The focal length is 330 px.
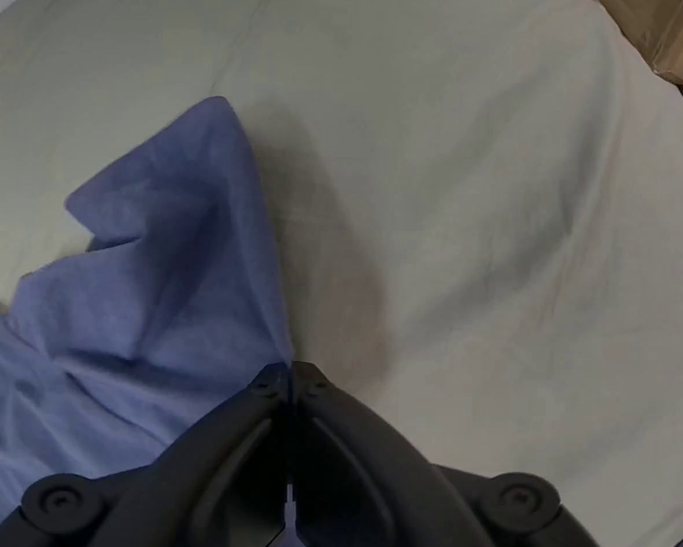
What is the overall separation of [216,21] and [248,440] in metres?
0.287

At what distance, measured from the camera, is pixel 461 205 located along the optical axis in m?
0.158

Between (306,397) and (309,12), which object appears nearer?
(306,397)

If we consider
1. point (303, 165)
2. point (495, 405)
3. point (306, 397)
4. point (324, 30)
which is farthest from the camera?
point (324, 30)

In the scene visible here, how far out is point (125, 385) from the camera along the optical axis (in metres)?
0.140

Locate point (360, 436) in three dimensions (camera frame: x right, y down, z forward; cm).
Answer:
(0.5, 3.9, 7.4)

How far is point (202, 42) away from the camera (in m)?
0.194

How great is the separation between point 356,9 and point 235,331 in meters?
0.240

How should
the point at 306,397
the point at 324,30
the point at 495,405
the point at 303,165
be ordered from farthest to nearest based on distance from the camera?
the point at 324,30 > the point at 303,165 > the point at 495,405 > the point at 306,397

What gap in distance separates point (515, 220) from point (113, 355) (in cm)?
22.3

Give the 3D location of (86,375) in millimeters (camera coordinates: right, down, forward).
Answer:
(-139, 63, 142)

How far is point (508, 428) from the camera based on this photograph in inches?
5.29

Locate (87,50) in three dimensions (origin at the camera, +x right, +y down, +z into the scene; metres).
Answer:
(-0.253, -0.224, 0.209)

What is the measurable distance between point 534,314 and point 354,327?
8.8 centimetres

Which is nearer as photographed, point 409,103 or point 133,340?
point 133,340

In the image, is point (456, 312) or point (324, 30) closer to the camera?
point (456, 312)

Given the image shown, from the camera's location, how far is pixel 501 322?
0.476 feet

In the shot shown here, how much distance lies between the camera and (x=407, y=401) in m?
0.140

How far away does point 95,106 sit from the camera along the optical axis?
0.613ft

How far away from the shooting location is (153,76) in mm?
189

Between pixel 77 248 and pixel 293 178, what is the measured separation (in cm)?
14.5

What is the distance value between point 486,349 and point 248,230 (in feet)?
0.412

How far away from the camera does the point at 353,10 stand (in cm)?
19.5
